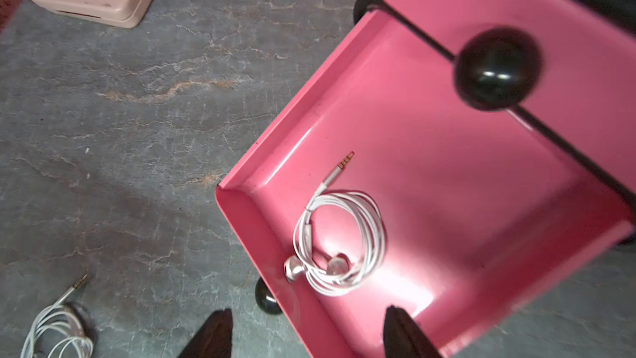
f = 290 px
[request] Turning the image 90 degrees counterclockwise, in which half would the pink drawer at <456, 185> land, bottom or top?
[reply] top
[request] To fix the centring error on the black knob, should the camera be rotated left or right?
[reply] right
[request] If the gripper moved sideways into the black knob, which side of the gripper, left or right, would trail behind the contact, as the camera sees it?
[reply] left
